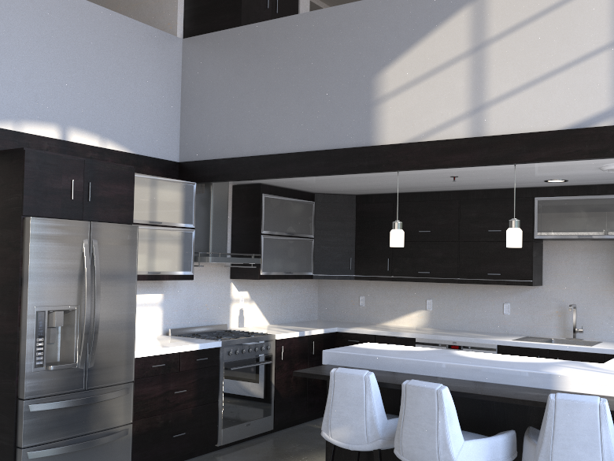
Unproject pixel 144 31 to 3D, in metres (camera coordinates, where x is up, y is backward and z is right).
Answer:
(1.65, -5.88, -1.35)

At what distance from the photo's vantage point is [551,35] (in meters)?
4.43

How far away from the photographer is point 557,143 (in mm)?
4347

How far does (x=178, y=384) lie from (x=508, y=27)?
3448mm

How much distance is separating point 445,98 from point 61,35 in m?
2.83

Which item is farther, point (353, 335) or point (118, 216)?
point (353, 335)

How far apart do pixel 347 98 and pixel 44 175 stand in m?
2.23

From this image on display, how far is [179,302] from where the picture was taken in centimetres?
619

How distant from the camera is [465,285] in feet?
23.2

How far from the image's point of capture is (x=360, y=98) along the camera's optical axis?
17.0 feet

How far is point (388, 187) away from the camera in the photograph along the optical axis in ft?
22.1

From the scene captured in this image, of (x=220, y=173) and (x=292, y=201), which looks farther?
(x=292, y=201)

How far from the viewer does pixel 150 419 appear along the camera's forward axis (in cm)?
500

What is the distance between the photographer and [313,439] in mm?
6056

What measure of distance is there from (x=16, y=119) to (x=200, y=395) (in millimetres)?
2436

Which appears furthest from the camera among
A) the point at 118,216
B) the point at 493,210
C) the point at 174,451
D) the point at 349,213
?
the point at 349,213

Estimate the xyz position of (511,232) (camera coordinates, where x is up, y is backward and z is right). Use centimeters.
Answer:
(-2, -455, 134)

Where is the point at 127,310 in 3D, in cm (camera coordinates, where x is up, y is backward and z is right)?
(-55, -481, -124)

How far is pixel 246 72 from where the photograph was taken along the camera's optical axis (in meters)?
5.82

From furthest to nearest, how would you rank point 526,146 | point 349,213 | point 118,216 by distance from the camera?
point 349,213 → point 118,216 → point 526,146

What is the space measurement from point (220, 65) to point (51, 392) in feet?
10.00

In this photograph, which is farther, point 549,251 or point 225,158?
point 549,251

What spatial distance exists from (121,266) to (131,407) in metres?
0.98
